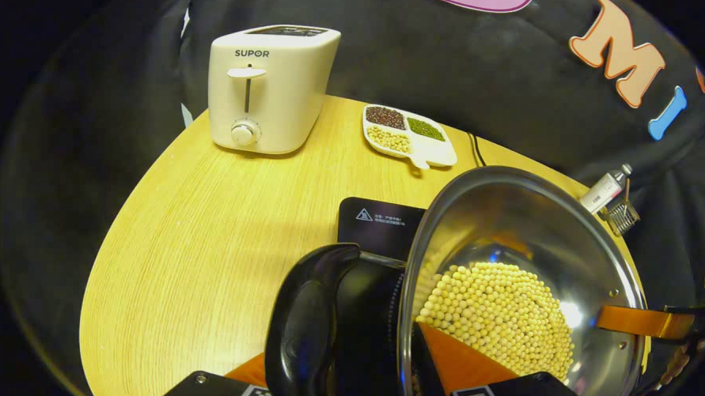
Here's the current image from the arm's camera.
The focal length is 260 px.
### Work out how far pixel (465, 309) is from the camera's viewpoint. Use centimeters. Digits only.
15.5

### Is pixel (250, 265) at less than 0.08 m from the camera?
No

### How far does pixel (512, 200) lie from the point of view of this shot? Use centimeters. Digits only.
16.7

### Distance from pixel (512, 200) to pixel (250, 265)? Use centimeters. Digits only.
22.2

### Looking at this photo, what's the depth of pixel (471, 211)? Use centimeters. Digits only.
16.1

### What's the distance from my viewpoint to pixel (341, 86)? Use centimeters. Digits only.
47.2

